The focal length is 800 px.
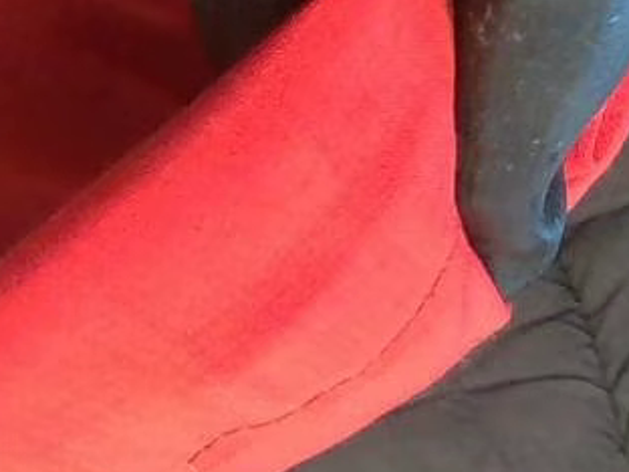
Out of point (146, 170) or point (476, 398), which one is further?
point (476, 398)

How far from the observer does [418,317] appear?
0.247ft

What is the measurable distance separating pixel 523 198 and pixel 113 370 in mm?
38

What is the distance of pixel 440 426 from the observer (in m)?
0.789

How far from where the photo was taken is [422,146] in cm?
6.2

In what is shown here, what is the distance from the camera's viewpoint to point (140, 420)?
0.228 feet

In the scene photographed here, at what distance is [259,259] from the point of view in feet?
0.203

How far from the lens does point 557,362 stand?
32.13 inches

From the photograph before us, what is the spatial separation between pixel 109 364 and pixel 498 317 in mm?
42

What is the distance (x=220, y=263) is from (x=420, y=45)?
0.022 m

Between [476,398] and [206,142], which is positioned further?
[476,398]

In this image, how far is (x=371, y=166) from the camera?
61mm

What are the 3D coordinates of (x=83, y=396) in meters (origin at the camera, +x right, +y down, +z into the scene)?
(-0.019, 0.013, 0.066)

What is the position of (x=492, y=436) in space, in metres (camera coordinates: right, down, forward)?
(0.178, 0.201, 0.787)

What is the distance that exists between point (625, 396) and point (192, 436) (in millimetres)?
820

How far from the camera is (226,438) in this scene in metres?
0.076

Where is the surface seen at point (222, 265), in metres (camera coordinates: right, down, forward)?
(-0.007, 0.002, 0.062)

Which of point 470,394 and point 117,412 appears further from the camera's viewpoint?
point 470,394

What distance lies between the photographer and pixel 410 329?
76 mm

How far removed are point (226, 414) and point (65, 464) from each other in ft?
0.050

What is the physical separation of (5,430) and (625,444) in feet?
2.733
